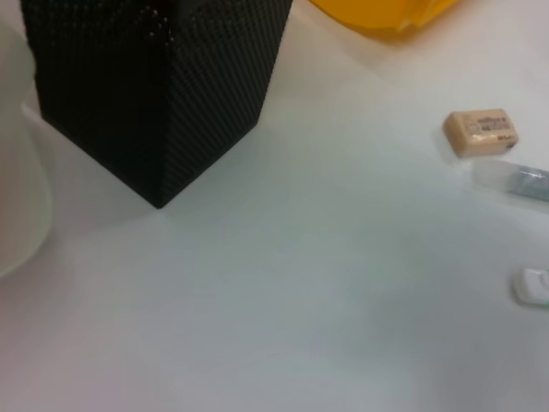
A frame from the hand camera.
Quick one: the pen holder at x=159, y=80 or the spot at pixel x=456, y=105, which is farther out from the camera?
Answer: the spot at pixel x=456, y=105
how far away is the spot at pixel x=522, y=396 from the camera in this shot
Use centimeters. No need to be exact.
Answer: around 23 cm
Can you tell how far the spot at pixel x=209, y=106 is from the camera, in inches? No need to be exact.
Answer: around 9 in
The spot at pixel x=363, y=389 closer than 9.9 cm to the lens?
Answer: no
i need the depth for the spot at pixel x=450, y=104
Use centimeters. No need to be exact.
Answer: around 32 cm
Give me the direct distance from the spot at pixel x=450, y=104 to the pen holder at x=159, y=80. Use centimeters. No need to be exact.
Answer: around 19 cm
